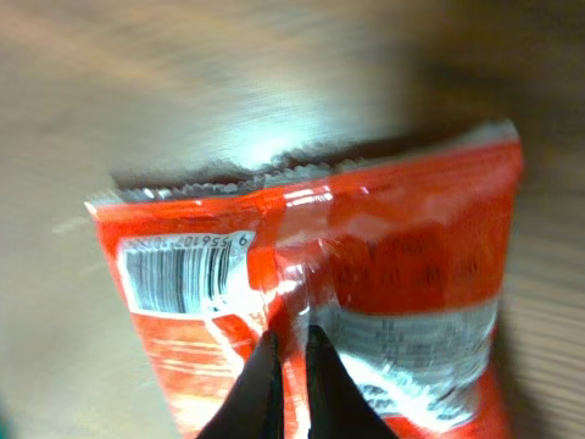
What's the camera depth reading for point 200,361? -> 12.5 cm
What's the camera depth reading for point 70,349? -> 16.9 cm
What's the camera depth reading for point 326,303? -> 10.0 cm
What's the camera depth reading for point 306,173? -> 10.3 cm
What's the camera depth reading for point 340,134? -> 9.7 cm
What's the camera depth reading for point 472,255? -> 9.5 cm
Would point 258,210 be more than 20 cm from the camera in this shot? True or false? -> false
